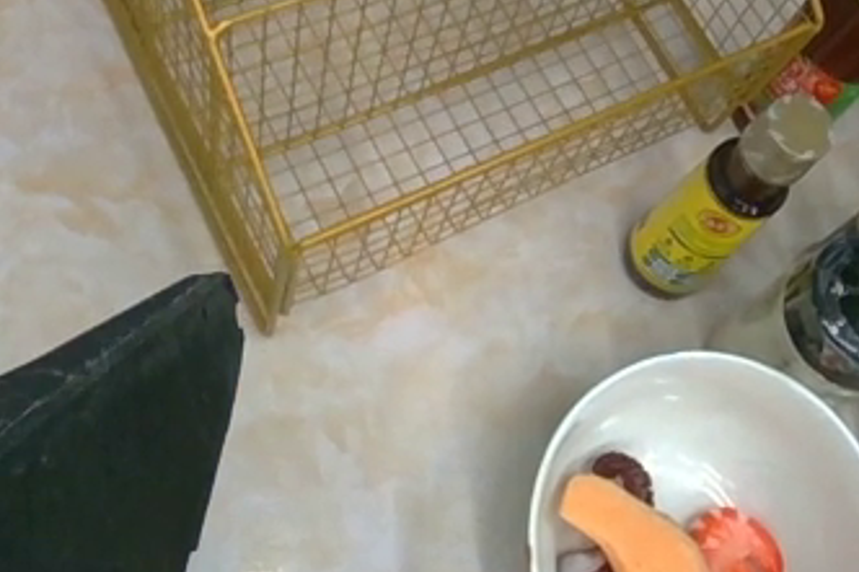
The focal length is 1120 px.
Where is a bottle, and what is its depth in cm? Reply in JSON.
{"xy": [697, 229], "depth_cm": 48.3}
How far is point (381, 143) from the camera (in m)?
0.540
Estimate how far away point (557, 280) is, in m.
0.538
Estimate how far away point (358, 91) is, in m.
0.548
